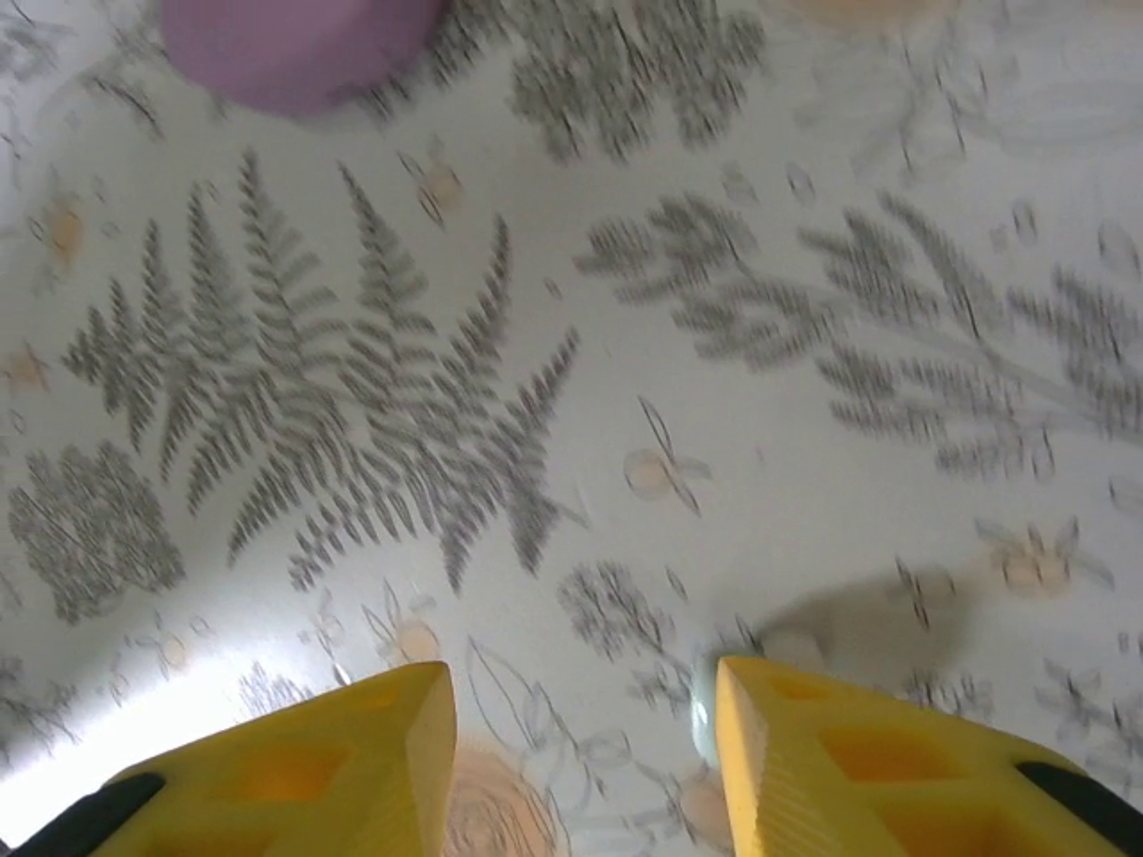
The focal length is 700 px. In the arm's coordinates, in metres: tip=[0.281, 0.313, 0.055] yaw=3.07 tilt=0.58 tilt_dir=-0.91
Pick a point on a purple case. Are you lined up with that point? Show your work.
Purple case: pixel (292, 58)
Where the gripper would land: (673, 609)
Offset right in the picture ≈ -0.064 m
Offset up in the picture ≈ 0.106 m
Picture right, in the arm's axes = (cos(yaw), sin(yaw)) = (cos(3.07), sin(3.07)) = (-0.997, 0.072)
Picture up, in the arm's axes = (-sin(yaw), cos(yaw)) = (-0.072, -0.997)
Move = offset right * picture right + offset up * picture up = -0.064 * (-0.997, 0.072) + 0.106 * (-0.072, -0.997) = (0.056, -0.110) m
Goal = tip + move = (0.281, 0.313) + (0.056, -0.110) = (0.337, 0.203) m
Distance to move = sqrt(0.056^2 + (-0.110)^2) = 0.123 m
Lined up (within 0.02 m)? 0.123 >= 0.02, so no
